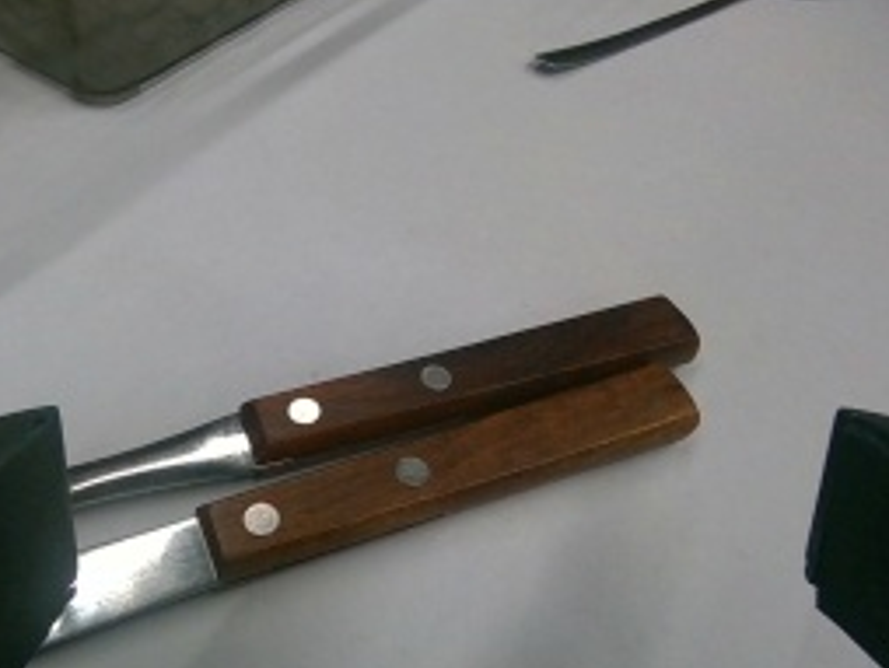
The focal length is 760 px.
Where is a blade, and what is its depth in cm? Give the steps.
Location: (152, 568)
Endpoints: (107, 547), (131, 613)
Apparent span = sqrt((131 - 107)^2 + (613 - 547)^2) = 70 px
Actual span ≈ 1.2 cm
Depth = focal length * actual span / apparent span = 760 * 1.2 / 70 = 13.0 cm
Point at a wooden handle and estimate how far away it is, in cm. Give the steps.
Location: (390, 491)
Endpoints: (439, 433), (461, 503)
Apparent span = sqrt((461 - 439)^2 + (503 - 433)^2) = 73 px
Actual span ≈ 1.3 cm
Depth = focal length * actual span / apparent span = 760 * 1.3 / 73 = 13.5 cm
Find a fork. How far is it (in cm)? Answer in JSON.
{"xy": [302, 424], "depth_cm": 13.9}
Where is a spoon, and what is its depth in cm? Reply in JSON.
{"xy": [579, 57], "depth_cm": 24.9}
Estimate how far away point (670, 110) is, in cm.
24.0
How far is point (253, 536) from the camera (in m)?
0.126
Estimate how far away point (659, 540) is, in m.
0.146
